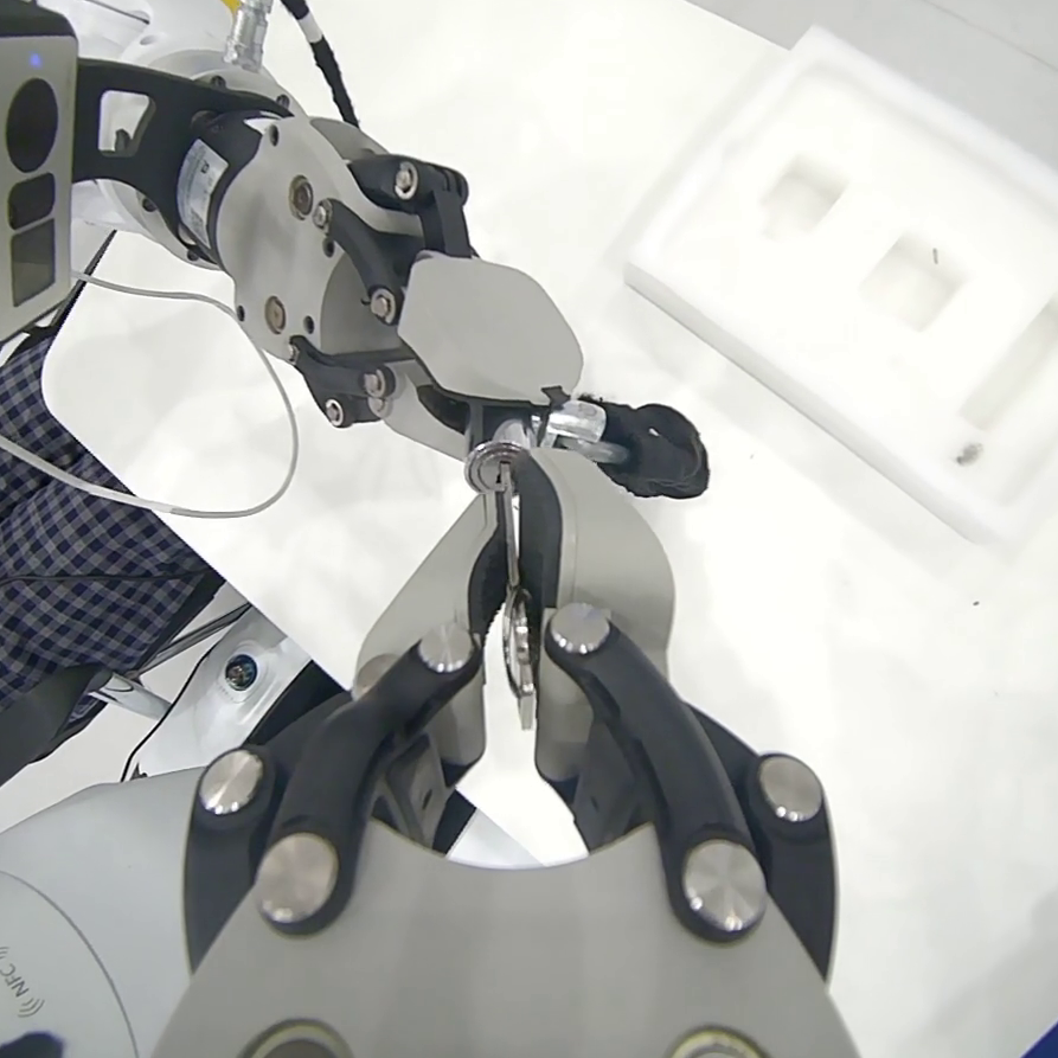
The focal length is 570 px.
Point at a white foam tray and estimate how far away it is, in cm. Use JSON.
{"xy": [889, 263], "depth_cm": 36.1}
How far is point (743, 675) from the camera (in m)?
0.403
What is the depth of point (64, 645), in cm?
60.1
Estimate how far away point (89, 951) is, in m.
0.281
